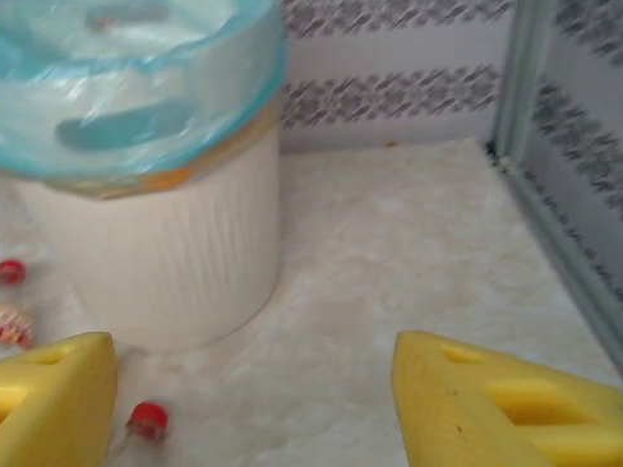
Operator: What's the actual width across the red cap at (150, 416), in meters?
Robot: The red cap at (150, 416) is approximately 0.030 m in width.
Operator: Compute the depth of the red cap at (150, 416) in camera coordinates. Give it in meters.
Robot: The depth of the red cap at (150, 416) is 0.400 m.
